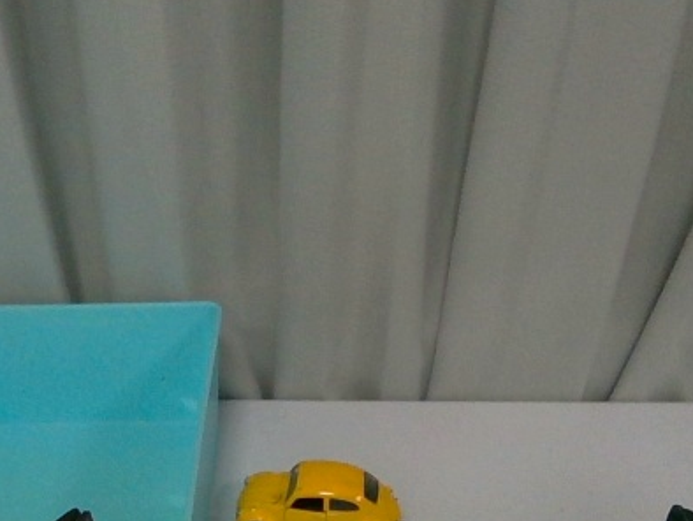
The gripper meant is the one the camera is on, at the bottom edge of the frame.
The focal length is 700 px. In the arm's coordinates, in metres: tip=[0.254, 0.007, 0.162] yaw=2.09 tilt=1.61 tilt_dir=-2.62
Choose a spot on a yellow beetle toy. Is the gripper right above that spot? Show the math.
Yellow beetle toy: at (319, 506)
Spot straight below the gripper: below the image
Error right in the image ≈ 0.004 m
Error up in the image ≈ 0.267 m
Image right, in the arm's axes = (cos(yaw), sin(yaw)) = (cos(2.09), sin(2.09)) = (-0.496, 0.868)
Image up, in the arm's axes = (-sin(yaw), cos(yaw)) = (-0.868, -0.496)
Move = error right × image right + error up × image up = 0.004 × (-0.496, 0.868) + 0.267 × (-0.868, -0.496) = (-0.234, -0.129) m
Goal = tip + move = (0.254, 0.007) + (-0.234, -0.129) = (0.020, -0.122) m
Length of the move = √((-0.234)² + (-0.129)²) = 0.267 m
Lined up (within 0.02 m)? 0.267 ≥ 0.02, so no
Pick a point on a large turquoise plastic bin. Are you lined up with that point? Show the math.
Large turquoise plastic bin: at (60, 310)
Spot straight below the gripper: below the image
Error right in the image ≈ -0.181 m
Error up in the image ≈ 0.383 m
Image right, in the arm's axes = (cos(yaw), sin(yaw)) = (cos(2.09), sin(2.09)) = (-0.496, 0.868)
Image up, in the arm's axes = (-sin(yaw), cos(yaw)) = (-0.868, -0.496)
Move = error right × image right + error up × image up = -0.181 × (-0.496, 0.868) + 0.383 × (-0.868, -0.496) = (-0.243, -0.347) m
Goal = tip + move = (0.254, 0.007) + (-0.243, -0.347) = (0.011, -0.340) m
Length of the move = √((-0.243)² + (-0.347)²) = 0.424 m
Lined up (within 0.02 m)? 0.424 ≥ 0.02, so no
